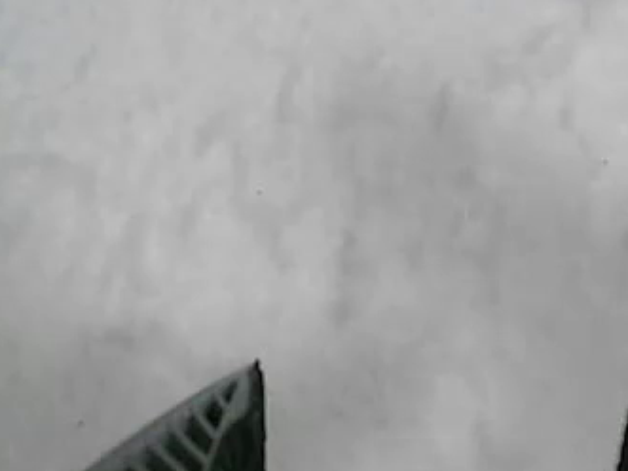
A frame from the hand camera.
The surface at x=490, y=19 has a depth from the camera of 7.3 inches.
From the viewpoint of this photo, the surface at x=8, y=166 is 7.2 inches away.
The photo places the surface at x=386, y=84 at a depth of 7.2 inches.
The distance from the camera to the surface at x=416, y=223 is 6.8 inches.
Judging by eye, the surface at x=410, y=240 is 6.7 inches from the camera.
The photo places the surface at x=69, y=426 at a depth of 6.4 inches.
